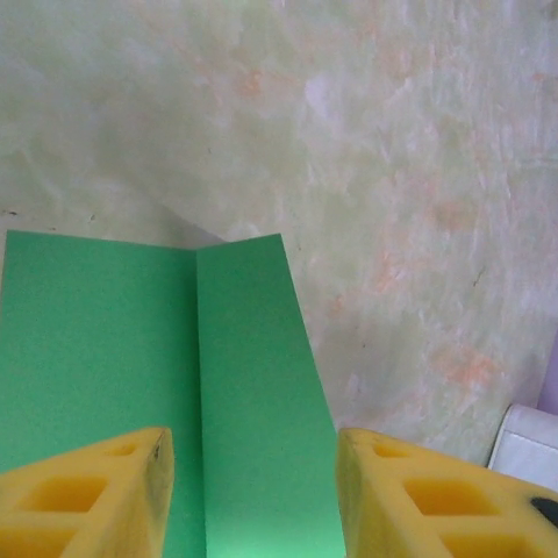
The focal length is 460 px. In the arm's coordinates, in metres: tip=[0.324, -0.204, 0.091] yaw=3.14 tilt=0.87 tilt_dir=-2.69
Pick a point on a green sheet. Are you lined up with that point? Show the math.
Green sheet: at (111, 349)
Where the gripper would land if it went straight down: (87, 343)
Gap right in the image ≈ 0.008 m
Gap up in the image ≈ -0.003 m
Image right, in the arm's axes = (cos(yaw), sin(yaw)) = (cos(3.14), sin(3.14)) = (-1.000, 0.002)
Image up, in the arm's axes = (-sin(yaw), cos(yaw)) = (-0.002, -1.000)
Move = gap right × image right + gap up × image up = 0.008 × (-1.000, 0.002) + (-0.003) × (-0.002, -1.000) = (-0.008, 0.003) m
New position = tip + move = (0.324, -0.204) + (-0.008, 0.003) = (0.316, -0.201) m
Distance to move = √((-0.008)² + 0.003²) = 0.009 m
Lined up (within 0.02 m)? 0.009 < 0.02, so yes
